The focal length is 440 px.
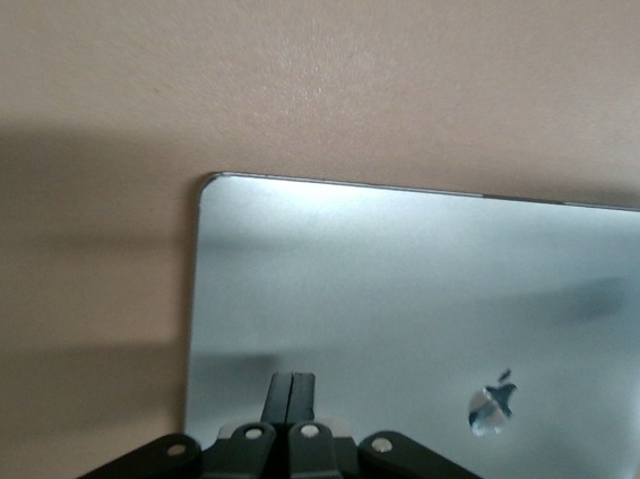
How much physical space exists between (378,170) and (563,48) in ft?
0.36

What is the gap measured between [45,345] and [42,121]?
0.08m

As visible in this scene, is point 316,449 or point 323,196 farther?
point 323,196

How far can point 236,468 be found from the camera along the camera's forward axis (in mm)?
98

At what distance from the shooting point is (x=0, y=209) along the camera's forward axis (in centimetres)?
14.0

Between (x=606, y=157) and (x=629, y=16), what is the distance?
0.07 meters

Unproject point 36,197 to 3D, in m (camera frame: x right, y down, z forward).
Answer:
(-0.093, -0.014, 0.142)

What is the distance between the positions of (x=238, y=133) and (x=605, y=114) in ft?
0.62

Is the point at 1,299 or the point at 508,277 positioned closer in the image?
the point at 1,299

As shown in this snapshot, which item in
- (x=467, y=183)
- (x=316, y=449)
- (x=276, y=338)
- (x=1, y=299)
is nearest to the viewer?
(x=316, y=449)

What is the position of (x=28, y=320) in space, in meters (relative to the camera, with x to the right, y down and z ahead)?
(-0.101, 0.028, 0.151)

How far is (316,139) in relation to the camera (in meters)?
0.17

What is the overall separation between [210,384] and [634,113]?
25.0cm

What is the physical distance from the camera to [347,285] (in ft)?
0.61

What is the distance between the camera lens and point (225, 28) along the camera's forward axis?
149 millimetres

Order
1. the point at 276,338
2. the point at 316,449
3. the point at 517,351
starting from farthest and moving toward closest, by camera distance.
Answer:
the point at 517,351
the point at 276,338
the point at 316,449

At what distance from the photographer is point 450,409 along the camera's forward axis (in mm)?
228

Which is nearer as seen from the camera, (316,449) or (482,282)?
(316,449)

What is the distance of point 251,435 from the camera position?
0.12m

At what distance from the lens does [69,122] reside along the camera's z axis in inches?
5.51

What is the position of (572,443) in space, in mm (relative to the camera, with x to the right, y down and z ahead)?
(160, 129, 277)

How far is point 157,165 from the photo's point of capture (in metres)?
0.15

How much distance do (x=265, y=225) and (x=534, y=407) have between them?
0.20 metres
